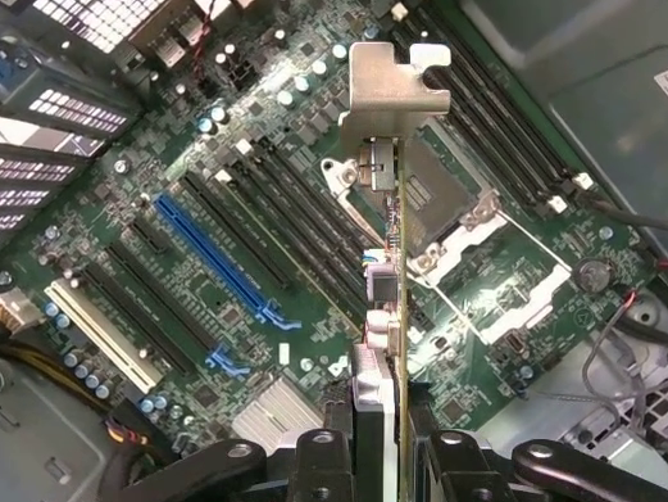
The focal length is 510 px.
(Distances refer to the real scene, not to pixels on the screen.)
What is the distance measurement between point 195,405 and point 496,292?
0.664ft

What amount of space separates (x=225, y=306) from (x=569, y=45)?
9.30 inches

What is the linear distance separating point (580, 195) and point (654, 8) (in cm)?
12.8

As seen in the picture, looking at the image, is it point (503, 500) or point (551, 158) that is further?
point (551, 158)

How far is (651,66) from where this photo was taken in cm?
20.0

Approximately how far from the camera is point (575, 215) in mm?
309

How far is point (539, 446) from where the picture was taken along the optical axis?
0.106 metres

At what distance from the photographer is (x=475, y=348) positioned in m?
0.318

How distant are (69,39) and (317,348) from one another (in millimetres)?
210

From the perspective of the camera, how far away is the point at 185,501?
3.52 inches

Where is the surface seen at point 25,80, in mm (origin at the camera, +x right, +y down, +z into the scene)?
(-118, -65, 194)

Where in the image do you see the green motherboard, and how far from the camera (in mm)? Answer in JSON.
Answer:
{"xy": [194, 230], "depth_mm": 300}

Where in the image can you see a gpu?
[396,244]

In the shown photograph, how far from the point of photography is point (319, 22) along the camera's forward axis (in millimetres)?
295

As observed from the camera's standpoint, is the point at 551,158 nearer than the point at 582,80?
No

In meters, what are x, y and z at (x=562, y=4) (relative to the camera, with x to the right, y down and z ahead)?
(0.102, -0.110, 0.221)

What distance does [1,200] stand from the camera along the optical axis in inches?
10.14

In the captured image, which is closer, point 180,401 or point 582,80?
point 582,80

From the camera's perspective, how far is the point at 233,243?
30.8 centimetres
